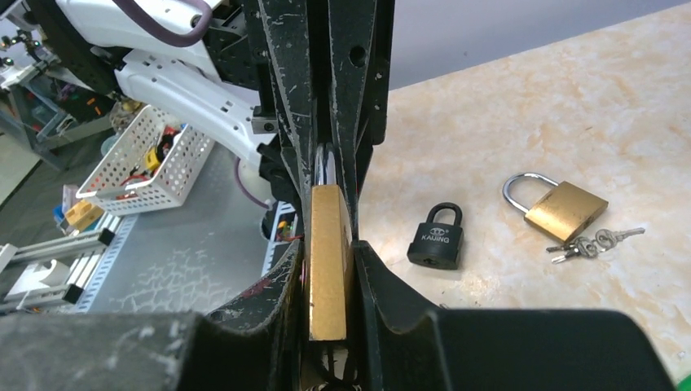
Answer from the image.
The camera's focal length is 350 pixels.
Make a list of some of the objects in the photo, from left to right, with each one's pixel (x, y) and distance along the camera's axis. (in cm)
white plastic basket: [173, 179]; 65.3 cm
black padlock: [434, 245]; 39.6 cm
silver key: [585, 247]; 35.5 cm
silver key: [608, 239]; 35.2 cm

